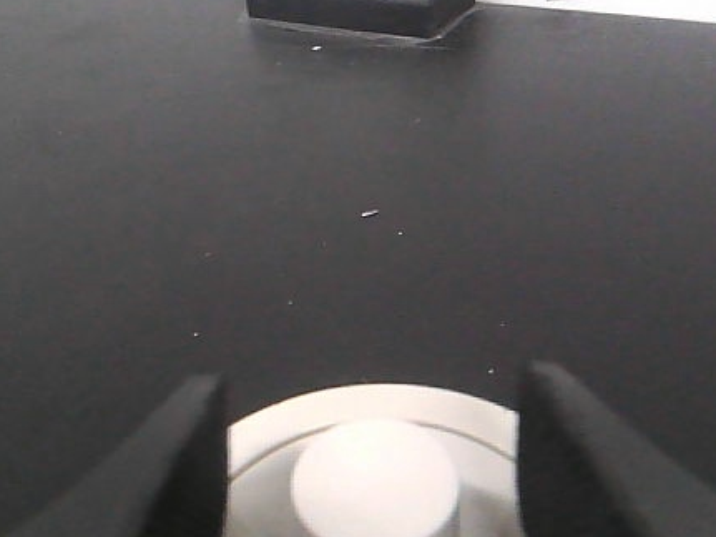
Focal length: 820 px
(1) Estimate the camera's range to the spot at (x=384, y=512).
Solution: 10.5 cm
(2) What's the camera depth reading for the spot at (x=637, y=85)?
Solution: 46.3 cm
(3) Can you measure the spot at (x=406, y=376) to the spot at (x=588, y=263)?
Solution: 9.7 cm
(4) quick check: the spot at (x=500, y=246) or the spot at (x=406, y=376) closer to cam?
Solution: the spot at (x=406, y=376)
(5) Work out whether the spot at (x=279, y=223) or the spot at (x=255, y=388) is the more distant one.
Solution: the spot at (x=279, y=223)
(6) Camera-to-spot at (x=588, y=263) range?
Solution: 32.4 cm
